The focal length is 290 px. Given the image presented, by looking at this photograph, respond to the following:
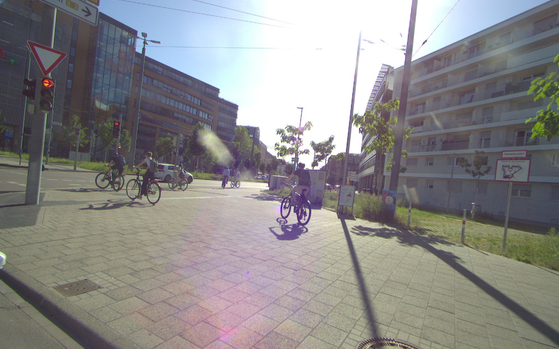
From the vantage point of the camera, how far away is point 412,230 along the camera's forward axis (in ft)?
32.4

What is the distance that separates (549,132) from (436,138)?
113 ft

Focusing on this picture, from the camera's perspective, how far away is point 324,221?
32.8 ft

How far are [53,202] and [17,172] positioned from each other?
11.4 metres

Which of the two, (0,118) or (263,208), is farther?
(0,118)

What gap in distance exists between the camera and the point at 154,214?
25.9 feet

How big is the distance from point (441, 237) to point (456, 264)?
363 centimetres

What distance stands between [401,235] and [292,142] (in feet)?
51.4

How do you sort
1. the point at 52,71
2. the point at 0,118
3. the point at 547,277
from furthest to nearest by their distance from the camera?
1. the point at 0,118
2. the point at 52,71
3. the point at 547,277

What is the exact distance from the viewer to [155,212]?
8.35m

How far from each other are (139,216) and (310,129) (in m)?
19.1

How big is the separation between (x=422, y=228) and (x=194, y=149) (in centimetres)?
3029

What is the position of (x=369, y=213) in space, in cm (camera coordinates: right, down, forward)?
(365, 152, 1178)

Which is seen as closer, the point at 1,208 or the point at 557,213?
the point at 1,208

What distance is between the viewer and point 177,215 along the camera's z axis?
8230mm

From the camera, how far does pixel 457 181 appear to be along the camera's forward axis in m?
37.3

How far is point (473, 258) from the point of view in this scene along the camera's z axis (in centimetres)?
652

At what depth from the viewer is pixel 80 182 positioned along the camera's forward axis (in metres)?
15.5

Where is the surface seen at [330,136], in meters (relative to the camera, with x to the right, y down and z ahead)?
(5.51, -3.92, 31.39)

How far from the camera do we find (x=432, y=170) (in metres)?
40.4

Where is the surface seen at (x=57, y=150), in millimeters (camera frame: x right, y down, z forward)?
(-41912, -4295, 55226)

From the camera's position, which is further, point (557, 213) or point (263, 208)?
point (557, 213)

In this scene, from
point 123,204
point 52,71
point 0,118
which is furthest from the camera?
point 0,118
